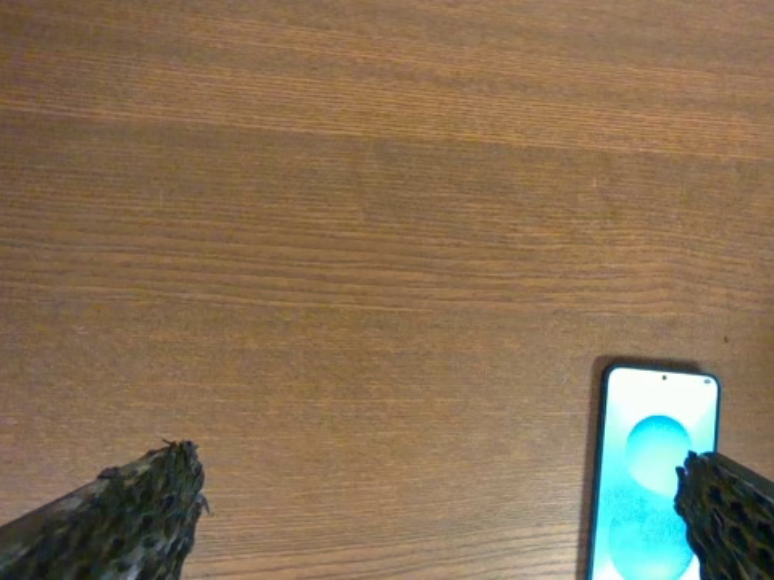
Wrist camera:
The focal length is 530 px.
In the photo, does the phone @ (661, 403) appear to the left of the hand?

No

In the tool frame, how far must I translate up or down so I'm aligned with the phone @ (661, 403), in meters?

Down 0.132 m

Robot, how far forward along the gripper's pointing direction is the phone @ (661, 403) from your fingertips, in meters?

0.189 m

